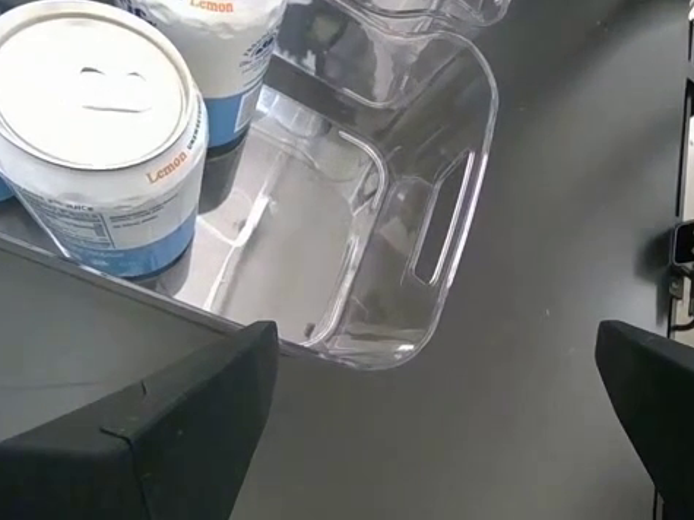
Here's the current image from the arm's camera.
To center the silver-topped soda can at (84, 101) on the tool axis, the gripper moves 4.1 inches left and 2.1 inches up.
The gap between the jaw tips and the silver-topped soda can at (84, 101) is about 4.9 inches.
